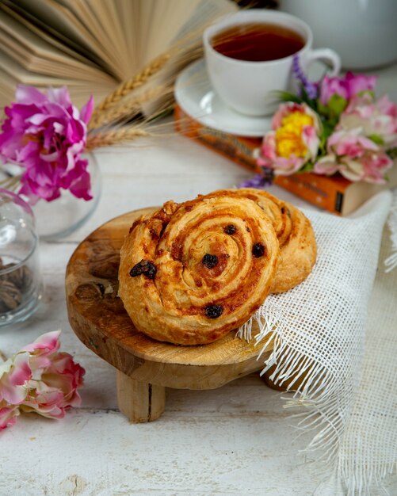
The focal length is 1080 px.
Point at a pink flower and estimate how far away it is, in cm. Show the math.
Position in the image: (52, 379)
Edge pixels: (50, 333), (54, 417)
Apparent size = √((54 - 50)² + (417 - 333)²) = 84 px
Real size ≈ 5.6 cm
Depth = focal length × real size / apparent size = 1080 × 5.6 / 84 = 72.0 cm
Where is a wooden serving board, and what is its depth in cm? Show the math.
Position in the image: (132, 344)
Edge pixels: (70, 258), (196, 388)
Apparent size = √((196 - 70)² + (388 - 258)²) = 181 px
Real size ≈ 11.5 cm
Depth = focal length × real size / apparent size = 1080 × 11.5 / 181 = 68.6 cm
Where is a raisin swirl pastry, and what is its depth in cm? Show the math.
Position in the image: (196, 268)
Edge pixels: (127, 311), (269, 223)
Apparent size = √((269 - 127)² + (311 - 223)²) = 167 px
Real size ≈ 10.6 cm
Depth = focal length × real size / apparent size = 1080 × 10.6 / 167 = 68.6 cm
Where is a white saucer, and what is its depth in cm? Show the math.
Position in the image: (213, 105)
Edge pixels: (177, 78), (261, 136)
Apparent size = √((261 - 177)² + (136 - 78)²) = 102 px
Real size ≈ 8.9 cm
Depth = focal length × real size / apparent size = 1080 × 8.9 / 102 = 94.2 cm
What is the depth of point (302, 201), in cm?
90.0
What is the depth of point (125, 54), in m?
0.915
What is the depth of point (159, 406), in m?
0.724
